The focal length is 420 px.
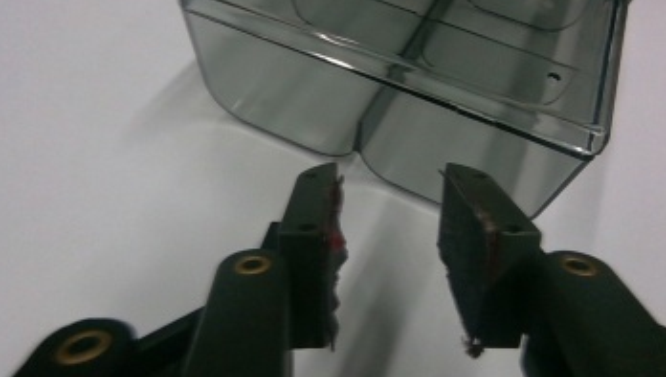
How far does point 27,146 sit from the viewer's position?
152 millimetres

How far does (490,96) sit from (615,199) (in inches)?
3.20

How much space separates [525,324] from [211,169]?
11.3 cm

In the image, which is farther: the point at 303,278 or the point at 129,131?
the point at 129,131

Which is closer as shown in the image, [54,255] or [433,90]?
[433,90]

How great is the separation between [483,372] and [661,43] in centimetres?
19.7

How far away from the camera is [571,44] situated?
0.617 feet

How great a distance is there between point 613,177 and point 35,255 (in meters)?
0.201

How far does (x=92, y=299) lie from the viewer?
0.403 feet

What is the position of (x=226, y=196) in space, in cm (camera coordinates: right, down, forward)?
(-3.6, 0.3, 14.3)

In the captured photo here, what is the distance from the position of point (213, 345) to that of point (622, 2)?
0.530 ft

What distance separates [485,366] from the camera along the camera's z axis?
11.5 centimetres

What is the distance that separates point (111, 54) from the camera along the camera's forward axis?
18.0 cm

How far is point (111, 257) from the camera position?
13.0 centimetres

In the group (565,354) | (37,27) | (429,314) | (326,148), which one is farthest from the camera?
(37,27)

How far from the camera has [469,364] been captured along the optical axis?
0.115 meters

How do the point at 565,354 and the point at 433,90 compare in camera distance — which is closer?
the point at 565,354

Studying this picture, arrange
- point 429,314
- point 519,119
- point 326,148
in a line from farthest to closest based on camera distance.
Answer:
point 326,148 → point 429,314 → point 519,119

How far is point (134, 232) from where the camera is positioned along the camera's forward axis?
13.5 centimetres

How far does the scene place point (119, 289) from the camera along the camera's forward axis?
12.5cm

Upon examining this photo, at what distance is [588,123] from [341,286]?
8.1cm

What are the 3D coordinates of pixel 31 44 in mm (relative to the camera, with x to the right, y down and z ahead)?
(-128, -61, 181)

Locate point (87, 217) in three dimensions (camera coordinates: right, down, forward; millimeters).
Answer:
(-79, 9, 137)
